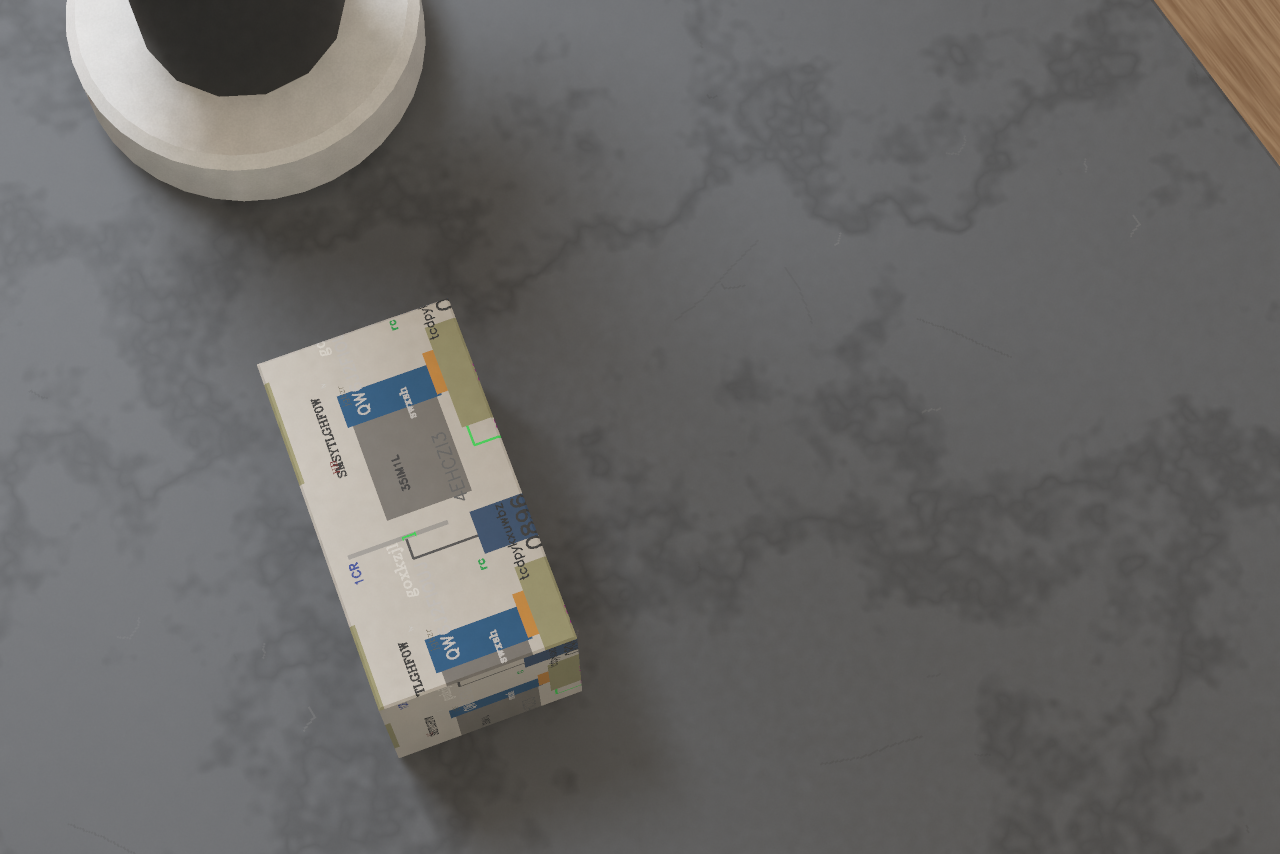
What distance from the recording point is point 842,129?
0.991 meters

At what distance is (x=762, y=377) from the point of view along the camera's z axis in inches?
37.83

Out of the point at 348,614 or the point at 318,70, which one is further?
the point at 318,70

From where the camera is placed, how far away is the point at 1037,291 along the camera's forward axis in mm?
971

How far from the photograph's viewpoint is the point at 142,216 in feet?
3.216

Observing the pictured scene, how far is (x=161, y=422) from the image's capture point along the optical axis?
0.956m

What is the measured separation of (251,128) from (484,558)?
0.193 meters

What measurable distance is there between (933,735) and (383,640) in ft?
0.640

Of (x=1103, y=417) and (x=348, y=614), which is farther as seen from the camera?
(x=1103, y=417)

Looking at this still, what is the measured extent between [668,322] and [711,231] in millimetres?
38

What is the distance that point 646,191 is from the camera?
3.226 ft

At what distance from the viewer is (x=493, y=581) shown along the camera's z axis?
2.821 ft

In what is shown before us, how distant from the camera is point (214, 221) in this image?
0.980m

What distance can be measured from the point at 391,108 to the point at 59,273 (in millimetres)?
133

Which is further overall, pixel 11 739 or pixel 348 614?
pixel 11 739

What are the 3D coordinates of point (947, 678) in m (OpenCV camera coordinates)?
(0.105, 0.086, 0.926)

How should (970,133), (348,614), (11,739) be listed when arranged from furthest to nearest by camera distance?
(970,133), (11,739), (348,614)

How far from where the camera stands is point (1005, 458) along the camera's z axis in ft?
3.121

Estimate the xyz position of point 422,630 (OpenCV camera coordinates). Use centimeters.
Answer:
(-6.8, 6.4, 85.5)

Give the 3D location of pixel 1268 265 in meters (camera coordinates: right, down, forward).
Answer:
(0.225, -0.058, 0.974)

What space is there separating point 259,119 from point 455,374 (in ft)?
0.451

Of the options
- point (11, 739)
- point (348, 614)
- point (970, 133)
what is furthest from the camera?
point (970, 133)

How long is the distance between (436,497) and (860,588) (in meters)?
0.160
